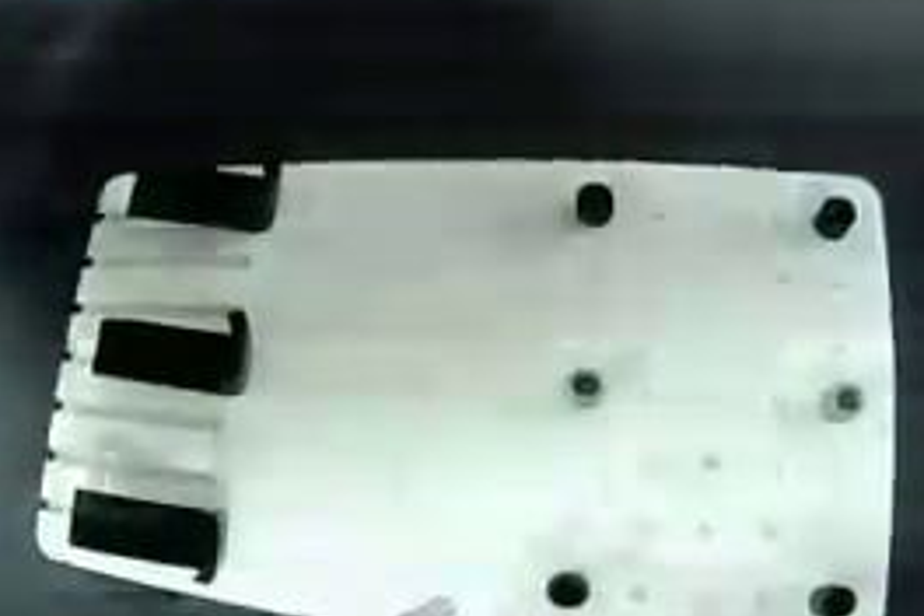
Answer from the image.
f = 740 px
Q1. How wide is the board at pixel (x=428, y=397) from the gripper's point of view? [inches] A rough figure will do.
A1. around 6 in

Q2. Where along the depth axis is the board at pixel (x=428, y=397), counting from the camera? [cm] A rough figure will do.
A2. around 23 cm

